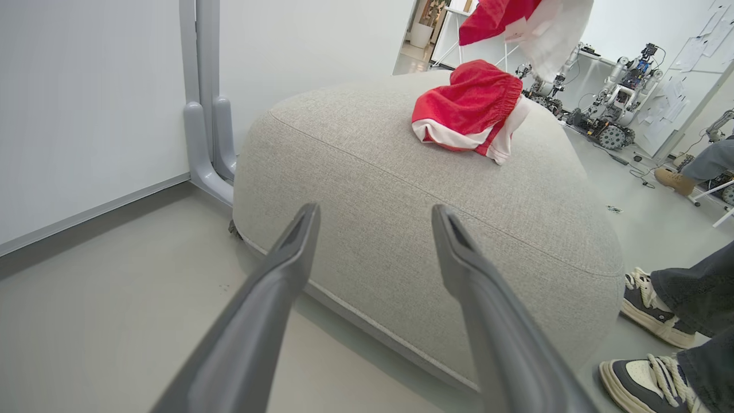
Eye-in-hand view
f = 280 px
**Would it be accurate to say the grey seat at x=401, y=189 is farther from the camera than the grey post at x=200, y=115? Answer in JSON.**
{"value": "no"}

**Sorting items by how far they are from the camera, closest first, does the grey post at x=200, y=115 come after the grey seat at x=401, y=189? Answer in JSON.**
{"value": "yes"}

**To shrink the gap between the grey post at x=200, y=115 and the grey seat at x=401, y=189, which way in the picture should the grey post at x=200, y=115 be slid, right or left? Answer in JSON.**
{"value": "right"}

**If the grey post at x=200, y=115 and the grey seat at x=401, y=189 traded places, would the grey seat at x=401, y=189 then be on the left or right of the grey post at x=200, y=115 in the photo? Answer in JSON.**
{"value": "left"}

